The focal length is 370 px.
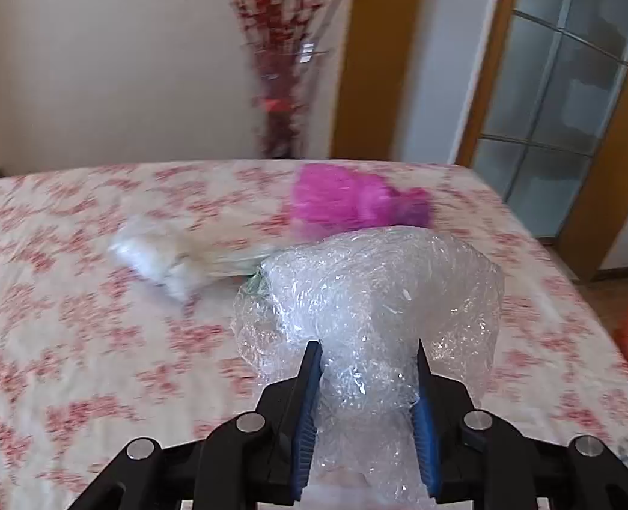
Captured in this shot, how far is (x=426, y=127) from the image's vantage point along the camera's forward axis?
0.92 meters

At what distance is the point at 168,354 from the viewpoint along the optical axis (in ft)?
0.79

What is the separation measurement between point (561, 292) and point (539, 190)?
143.6cm

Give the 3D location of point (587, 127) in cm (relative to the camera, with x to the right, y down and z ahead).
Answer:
(120.7, -59.4, 126.3)

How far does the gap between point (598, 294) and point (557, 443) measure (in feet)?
5.76

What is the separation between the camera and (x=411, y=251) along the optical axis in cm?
13.3

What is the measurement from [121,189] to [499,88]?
1283mm

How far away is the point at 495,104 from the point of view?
3.884 feet

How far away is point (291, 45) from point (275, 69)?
0.04m

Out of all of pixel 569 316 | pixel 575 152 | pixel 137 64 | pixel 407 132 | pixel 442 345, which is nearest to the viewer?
pixel 442 345

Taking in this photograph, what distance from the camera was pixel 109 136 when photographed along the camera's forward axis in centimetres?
80.9

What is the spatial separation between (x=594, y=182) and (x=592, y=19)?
792mm

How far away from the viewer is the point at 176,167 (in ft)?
1.50

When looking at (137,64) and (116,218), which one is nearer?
(116,218)

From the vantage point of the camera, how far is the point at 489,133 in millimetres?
1264

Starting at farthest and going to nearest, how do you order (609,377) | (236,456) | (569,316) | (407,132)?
(407,132) → (569,316) → (609,377) → (236,456)

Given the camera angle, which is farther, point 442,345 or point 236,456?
point 442,345

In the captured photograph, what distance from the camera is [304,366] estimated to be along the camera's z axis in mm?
99

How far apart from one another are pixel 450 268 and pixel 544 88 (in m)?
1.47

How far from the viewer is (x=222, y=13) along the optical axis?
0.68 m

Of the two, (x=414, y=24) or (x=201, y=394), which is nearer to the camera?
(x=201, y=394)

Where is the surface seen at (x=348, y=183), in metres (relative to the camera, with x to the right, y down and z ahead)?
(0.034, -0.072, 0.369)

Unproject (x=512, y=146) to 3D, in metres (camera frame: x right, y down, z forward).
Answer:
(0.794, -0.452, 1.309)
